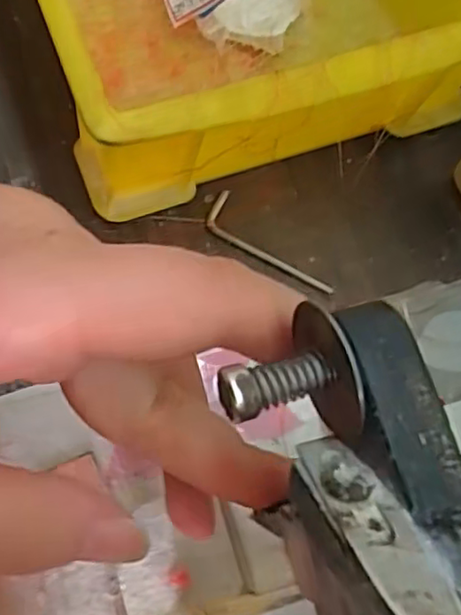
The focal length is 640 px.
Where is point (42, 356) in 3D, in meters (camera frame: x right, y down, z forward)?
(-0.034, 0.009, 0.112)

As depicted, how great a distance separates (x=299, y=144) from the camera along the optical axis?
0.261 m

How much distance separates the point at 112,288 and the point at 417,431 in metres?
0.055

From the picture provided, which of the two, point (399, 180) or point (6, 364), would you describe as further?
point (399, 180)

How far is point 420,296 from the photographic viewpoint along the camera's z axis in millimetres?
269

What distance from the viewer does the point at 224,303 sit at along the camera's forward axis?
0.121 metres

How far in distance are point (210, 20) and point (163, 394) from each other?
0.199 meters

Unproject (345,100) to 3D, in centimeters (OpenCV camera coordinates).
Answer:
(3.6, -6.8, 21.0)

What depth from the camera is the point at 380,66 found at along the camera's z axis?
8.22 inches

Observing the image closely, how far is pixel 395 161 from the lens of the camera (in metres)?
0.286

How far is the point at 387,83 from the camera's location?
0.210 m

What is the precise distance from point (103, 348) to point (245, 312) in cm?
2.7

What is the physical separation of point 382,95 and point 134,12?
0.130 meters

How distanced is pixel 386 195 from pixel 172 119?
125 mm

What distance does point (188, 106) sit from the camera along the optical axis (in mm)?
194

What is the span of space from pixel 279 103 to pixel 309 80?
0.013m

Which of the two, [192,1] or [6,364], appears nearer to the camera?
[6,364]

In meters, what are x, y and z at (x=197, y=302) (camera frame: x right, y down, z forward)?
(-0.007, -0.001, 0.120)

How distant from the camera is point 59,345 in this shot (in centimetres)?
11.2

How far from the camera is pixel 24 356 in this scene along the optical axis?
0.111m
